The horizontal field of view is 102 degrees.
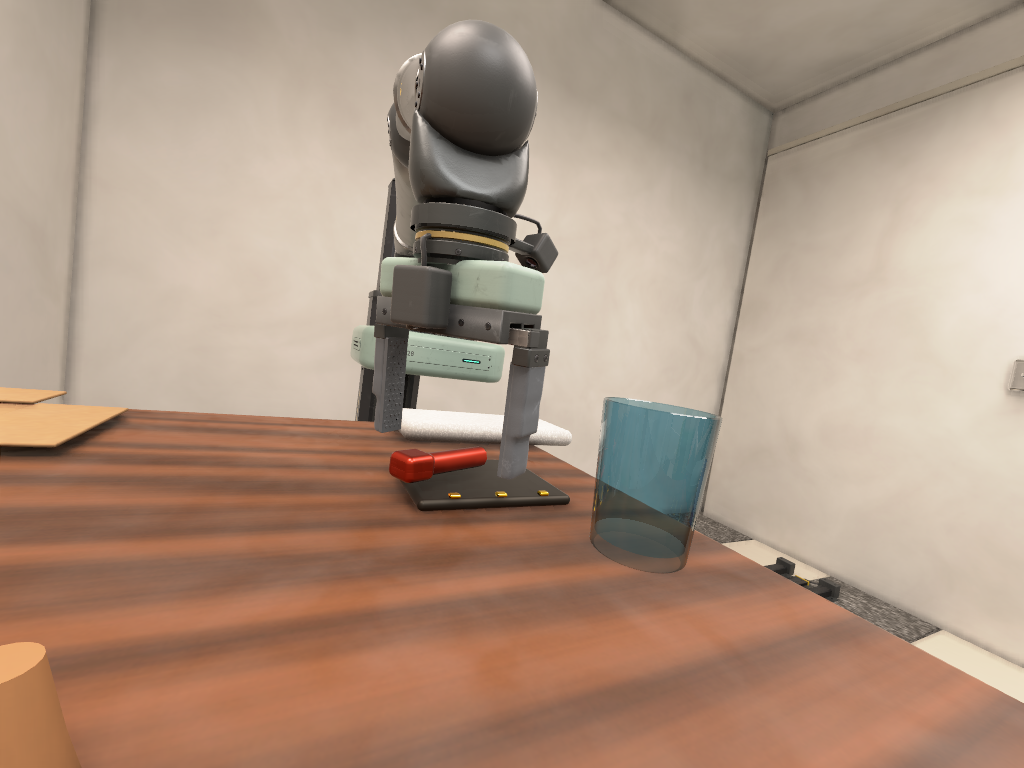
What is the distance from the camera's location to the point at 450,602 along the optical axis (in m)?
0.180

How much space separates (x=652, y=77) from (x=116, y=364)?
265.8 cm

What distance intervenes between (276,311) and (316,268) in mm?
218

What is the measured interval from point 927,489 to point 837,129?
185.5 cm

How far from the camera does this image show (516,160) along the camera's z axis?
0.268 m

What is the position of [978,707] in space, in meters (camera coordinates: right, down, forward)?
(0.181, 0.125, 0.162)

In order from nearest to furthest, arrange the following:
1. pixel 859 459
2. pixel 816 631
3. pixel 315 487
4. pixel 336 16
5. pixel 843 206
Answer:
pixel 816 631 < pixel 315 487 < pixel 336 16 < pixel 859 459 < pixel 843 206

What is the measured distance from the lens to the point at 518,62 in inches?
9.44

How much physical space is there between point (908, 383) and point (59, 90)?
3.197m

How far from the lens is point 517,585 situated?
0.201 meters

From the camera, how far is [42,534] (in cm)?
18.6

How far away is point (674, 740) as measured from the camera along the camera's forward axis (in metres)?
0.128

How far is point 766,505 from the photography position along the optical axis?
2370mm

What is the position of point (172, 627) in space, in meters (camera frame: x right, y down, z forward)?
(-0.116, 0.083, 0.143)

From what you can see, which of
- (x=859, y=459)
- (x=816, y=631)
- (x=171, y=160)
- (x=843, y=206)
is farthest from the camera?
(x=843, y=206)

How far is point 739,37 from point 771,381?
177.9cm

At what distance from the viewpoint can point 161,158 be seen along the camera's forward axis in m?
1.356

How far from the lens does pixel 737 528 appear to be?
8.226 feet

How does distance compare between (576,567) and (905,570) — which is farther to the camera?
(905,570)

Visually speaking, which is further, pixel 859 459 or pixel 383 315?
pixel 859 459

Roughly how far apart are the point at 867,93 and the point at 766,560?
2468mm

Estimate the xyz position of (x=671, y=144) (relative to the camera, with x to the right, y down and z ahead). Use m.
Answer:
(0.870, -1.306, 2.282)

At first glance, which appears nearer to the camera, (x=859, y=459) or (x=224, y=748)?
(x=224, y=748)
